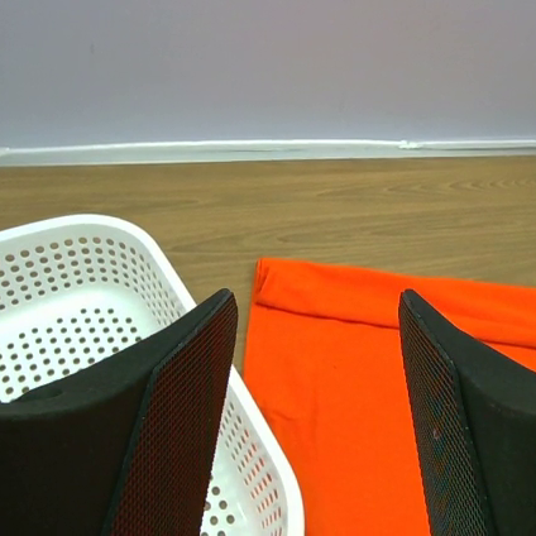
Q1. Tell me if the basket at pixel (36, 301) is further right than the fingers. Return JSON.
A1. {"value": false}

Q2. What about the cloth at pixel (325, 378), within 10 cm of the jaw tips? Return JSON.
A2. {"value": false}

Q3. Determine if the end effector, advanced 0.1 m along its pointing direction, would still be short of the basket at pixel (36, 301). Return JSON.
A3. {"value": true}

